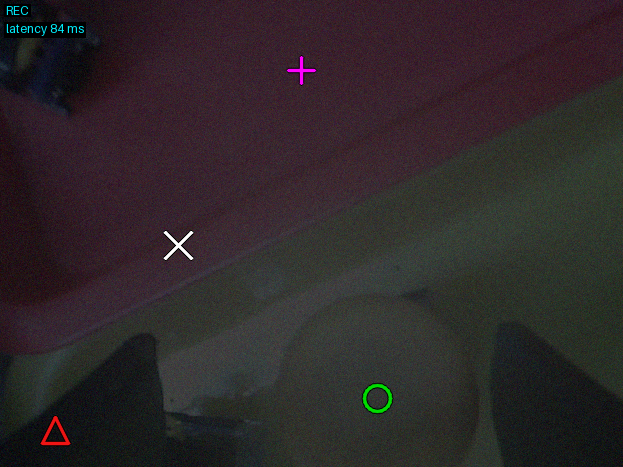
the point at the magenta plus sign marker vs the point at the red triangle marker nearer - The point at the red triangle marker
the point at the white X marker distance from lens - 7 inches
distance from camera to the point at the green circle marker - 5 inches
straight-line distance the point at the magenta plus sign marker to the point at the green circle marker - 5 inches
